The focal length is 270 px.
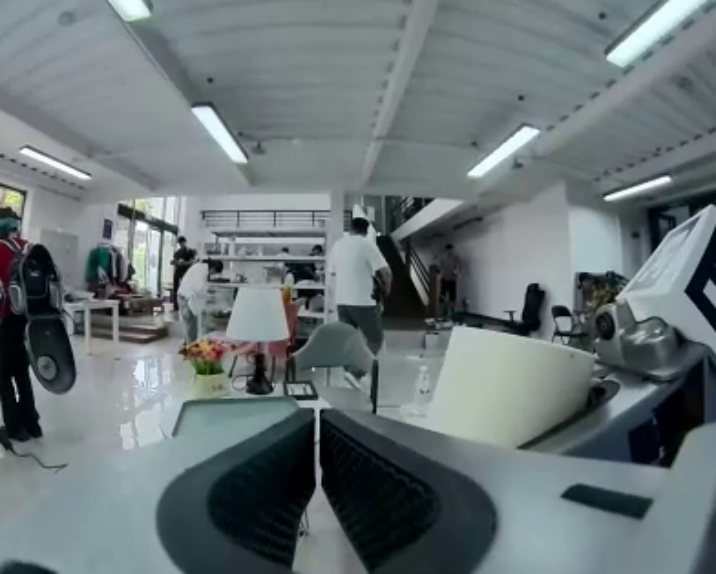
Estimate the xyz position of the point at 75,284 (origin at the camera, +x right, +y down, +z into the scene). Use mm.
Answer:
(-4937, -4, 3395)

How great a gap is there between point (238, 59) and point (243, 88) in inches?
15.74

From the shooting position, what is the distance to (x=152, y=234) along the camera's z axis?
450.5 cm

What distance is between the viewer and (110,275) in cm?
397.9

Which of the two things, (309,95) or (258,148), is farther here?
(258,148)

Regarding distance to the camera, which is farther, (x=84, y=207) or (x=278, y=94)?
(x=84, y=207)

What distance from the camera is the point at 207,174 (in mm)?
3843

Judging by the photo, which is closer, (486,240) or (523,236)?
(523,236)

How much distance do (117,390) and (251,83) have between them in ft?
10.247

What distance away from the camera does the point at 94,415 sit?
1388mm

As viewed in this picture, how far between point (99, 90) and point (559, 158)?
5.557m

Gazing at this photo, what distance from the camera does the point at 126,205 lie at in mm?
4159

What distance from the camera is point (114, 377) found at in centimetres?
211.3

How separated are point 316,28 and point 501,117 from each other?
2228mm

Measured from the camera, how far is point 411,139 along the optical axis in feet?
10.352

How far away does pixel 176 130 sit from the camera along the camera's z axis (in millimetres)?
2550

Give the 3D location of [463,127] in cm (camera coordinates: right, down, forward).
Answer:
(128.9, -186.4, 295.5)

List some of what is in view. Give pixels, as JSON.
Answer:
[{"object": "cup", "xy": [510, 384]}]
